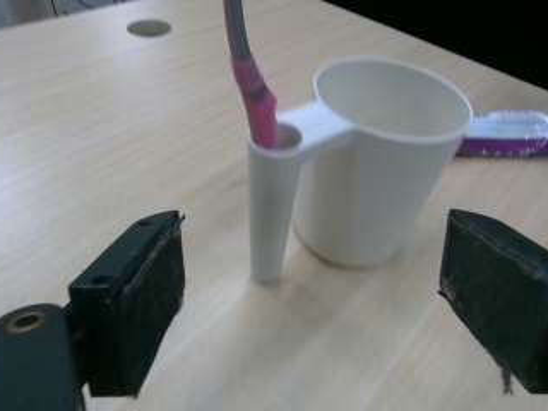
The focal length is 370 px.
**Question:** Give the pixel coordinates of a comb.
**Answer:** I can't tell, because I don't see any comb.

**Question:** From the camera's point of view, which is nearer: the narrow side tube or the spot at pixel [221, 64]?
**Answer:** the narrow side tube

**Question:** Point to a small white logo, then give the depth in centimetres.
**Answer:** I can't see the small white logo here.

